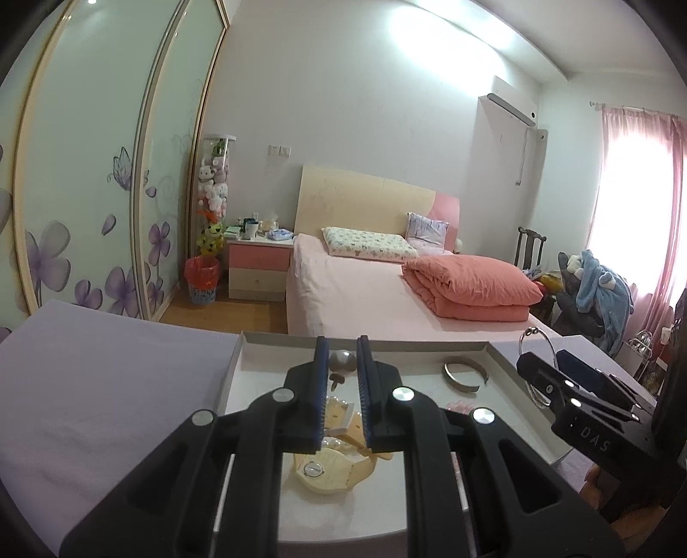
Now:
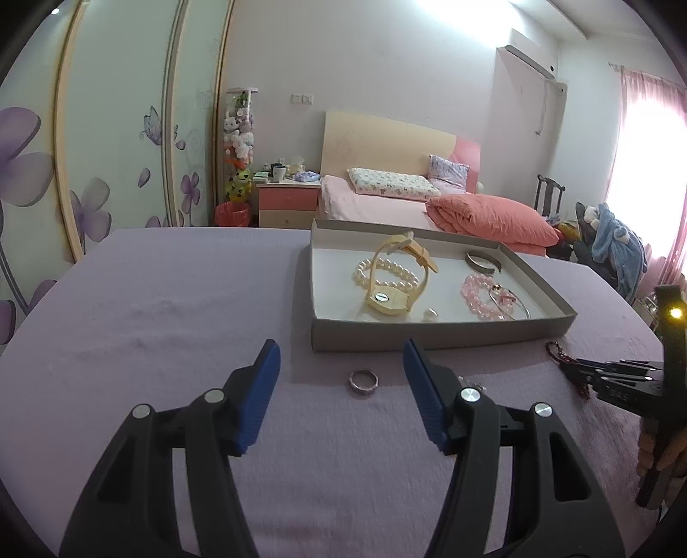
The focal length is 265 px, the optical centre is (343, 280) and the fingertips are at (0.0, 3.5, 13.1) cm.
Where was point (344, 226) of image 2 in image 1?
[279, 341]
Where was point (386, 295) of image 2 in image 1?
[320, 466]
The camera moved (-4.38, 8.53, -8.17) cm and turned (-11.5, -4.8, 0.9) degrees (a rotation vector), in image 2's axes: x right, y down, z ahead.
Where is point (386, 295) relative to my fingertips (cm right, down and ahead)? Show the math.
In image 1: (320, 466)
Lens distortion: too large to triangulate
Estimated depth: about 26.5 cm
Right of the camera = (x - centre x) * depth / focal length = (386 - 343) * 26.5 / 265 = 4.3 cm
Down from the camera = (y - centre y) * depth / focal length = (295 - 280) * 26.5 / 265 = 1.5 cm
From the fingertips = (right, down, depth) - fingertips = (4.3, 1.5, 26.5) - (0.0, 3.5, 13.1) = (4.3, -2.0, 13.4) cm
Between the fingers? no
